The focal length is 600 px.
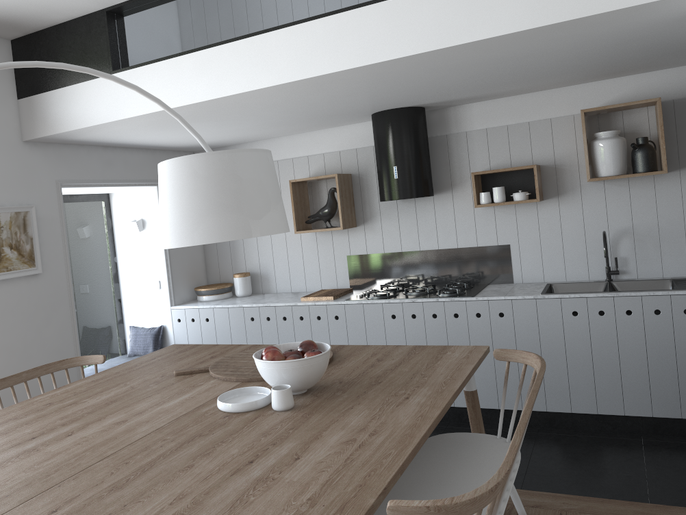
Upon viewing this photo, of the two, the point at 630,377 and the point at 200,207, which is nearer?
the point at 200,207

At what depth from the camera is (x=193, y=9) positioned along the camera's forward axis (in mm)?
3414

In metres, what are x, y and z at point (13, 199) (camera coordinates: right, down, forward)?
(-2.21, -0.39, 3.92)

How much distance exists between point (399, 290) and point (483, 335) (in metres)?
0.82

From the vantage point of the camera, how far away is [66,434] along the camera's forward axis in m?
2.18

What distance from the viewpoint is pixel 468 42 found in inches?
109

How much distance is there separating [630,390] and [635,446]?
0.34m

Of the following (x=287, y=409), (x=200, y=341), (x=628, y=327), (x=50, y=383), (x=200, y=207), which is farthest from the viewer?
(x=200, y=341)

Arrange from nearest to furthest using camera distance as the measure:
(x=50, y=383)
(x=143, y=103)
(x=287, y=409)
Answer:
(x=287, y=409), (x=143, y=103), (x=50, y=383)

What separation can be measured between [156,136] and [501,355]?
123 inches

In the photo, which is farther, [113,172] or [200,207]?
[113,172]

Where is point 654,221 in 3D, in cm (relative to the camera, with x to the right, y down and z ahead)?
(212, -25, 426)

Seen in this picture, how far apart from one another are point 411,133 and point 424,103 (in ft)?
0.78

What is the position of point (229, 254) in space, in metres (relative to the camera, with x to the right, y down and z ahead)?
(-1.07, -0.03, 5.68)

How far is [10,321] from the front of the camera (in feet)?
12.7

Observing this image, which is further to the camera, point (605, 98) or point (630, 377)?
point (605, 98)

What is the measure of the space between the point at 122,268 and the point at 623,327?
13.5 ft

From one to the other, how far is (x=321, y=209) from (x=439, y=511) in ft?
12.6

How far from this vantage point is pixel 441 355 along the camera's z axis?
2800 millimetres

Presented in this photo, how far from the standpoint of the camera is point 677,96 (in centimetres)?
412

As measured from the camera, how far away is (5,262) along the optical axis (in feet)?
12.6

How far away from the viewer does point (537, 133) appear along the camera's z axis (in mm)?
4482

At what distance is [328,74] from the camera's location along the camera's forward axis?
306 cm
